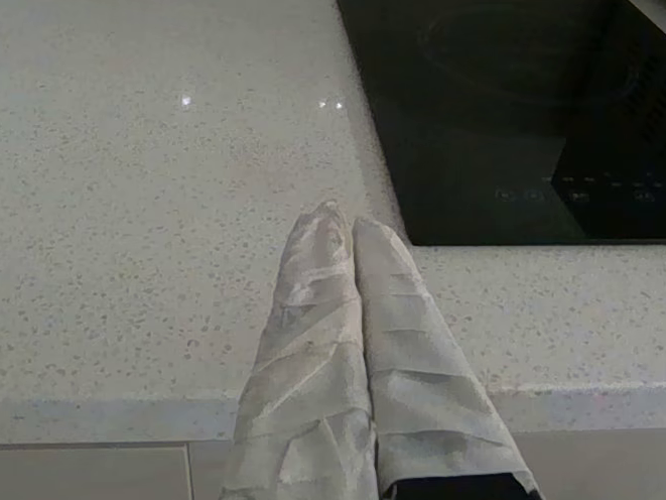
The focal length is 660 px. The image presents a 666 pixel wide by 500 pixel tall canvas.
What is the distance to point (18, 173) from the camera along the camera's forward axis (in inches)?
16.34

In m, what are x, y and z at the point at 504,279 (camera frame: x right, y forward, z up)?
(0.097, 0.384, -0.017)

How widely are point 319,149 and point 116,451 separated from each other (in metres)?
0.249

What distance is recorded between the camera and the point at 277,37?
1.959 ft

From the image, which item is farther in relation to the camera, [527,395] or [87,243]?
[87,243]

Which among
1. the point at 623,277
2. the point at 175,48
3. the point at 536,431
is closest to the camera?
the point at 536,431

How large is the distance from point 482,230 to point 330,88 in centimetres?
19.6

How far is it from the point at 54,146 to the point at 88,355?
0.192 m

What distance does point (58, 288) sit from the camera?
0.345 m

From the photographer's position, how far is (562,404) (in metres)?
0.333

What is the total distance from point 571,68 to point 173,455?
18.72 inches

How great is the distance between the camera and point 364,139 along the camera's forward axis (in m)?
0.483

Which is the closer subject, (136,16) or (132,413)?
(132,413)

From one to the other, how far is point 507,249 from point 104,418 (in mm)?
249

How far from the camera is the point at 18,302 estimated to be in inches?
13.17

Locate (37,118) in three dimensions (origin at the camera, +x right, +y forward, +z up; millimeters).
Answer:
(-216, 466, 96)

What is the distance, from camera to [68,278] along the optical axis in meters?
0.350

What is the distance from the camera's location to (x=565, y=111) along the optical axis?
1.748 ft

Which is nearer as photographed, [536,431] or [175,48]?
[536,431]

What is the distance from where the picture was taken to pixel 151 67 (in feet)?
1.766

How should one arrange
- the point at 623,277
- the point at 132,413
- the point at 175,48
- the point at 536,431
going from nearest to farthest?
the point at 132,413, the point at 536,431, the point at 623,277, the point at 175,48

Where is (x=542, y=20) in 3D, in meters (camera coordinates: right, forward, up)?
(0.204, 0.665, 0.225)

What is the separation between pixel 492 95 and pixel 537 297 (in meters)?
0.227
